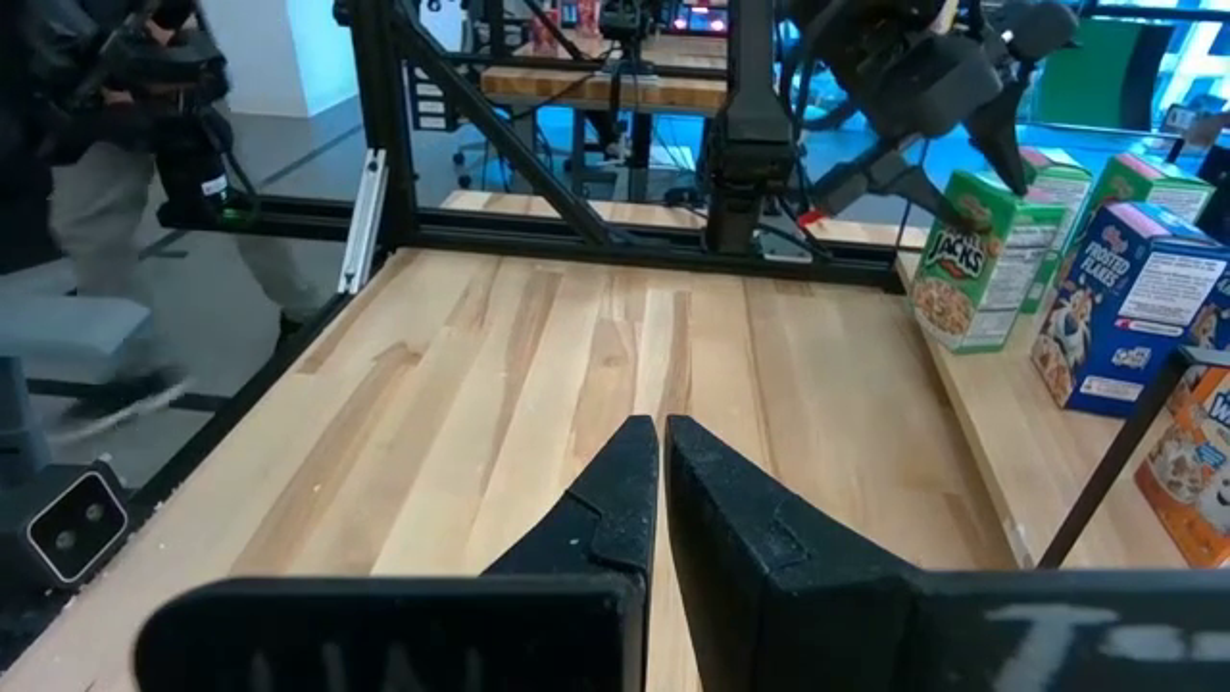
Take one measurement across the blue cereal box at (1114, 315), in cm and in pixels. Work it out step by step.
Real size: about 13.1 cm
Endpoints: (1059, 404), (1176, 217)
Size in the image = sqrt((1176 - 1059)^2 + (404 - 217)^2) = 221 px
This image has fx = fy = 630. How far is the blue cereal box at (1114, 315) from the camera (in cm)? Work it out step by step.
Distance = focal length * real size / size in the image = 630 * 13.1 / 221 = 37.3 cm
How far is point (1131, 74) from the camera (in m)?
3.612
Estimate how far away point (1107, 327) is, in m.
0.384
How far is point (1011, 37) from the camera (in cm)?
39.3
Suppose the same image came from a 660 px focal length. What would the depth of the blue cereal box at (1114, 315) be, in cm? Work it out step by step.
Distance = focal length * real size / size in the image = 660 * 13.1 / 221 = 39.1 cm
